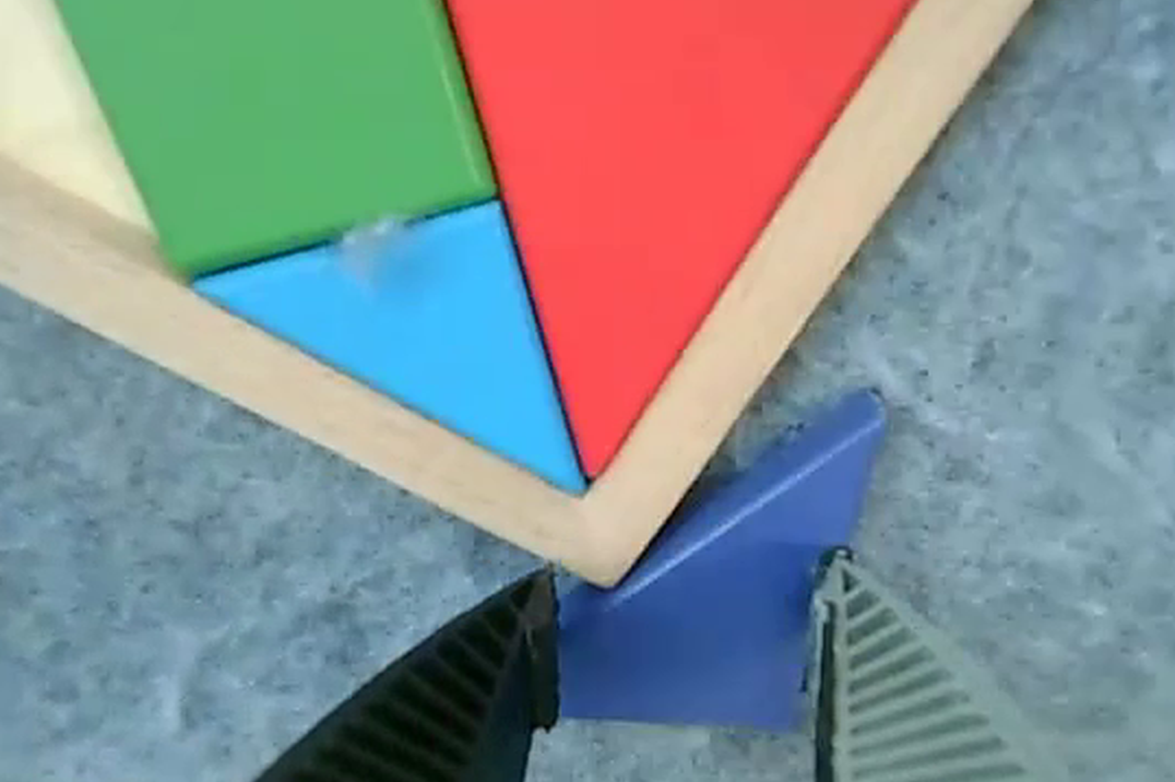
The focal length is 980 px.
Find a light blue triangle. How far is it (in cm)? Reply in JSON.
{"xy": [429, 335], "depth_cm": 10.7}
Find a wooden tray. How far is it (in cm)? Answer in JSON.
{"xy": [815, 237], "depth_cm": 10.3}
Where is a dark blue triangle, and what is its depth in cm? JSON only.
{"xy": [728, 553], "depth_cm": 12.1}
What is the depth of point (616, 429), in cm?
11.2
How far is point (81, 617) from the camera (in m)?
0.134
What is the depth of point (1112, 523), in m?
0.124
